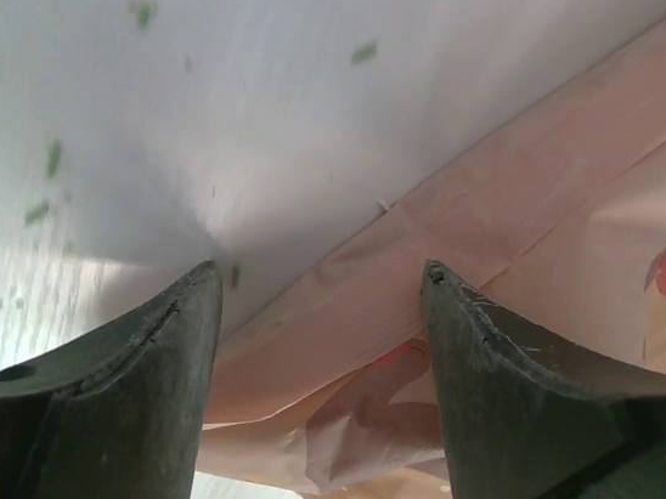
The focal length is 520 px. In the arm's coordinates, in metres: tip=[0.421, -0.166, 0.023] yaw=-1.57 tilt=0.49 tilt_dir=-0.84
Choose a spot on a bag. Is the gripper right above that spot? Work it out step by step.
Bag: at (632, 214)
Where the gripper would land: (306, 249)
Error right in the picture ≈ 0.081 m
Error up in the picture ≈ 0.017 m
Picture right, in the arm's axes = (cos(yaw), sin(yaw)) = (cos(-1.57), sin(-1.57)) = (0.001, -1.000)
Picture up, in the arm's axes = (-sin(yaw), cos(yaw)) = (1.000, 0.001)
Move = error right · picture right + error up · picture up = 0.081 · (0.001, -1.000) + 0.017 · (1.000, 0.001) = (0.017, -0.081) m
Goal = tip + move = (0.421, -0.166) + (0.017, -0.081) = (0.438, -0.247) m
Distance to move = √(0.017² + (-0.081)²) = 0.083 m
Lined up (within 0.02 m)? 0.083 ≥ 0.02, so no
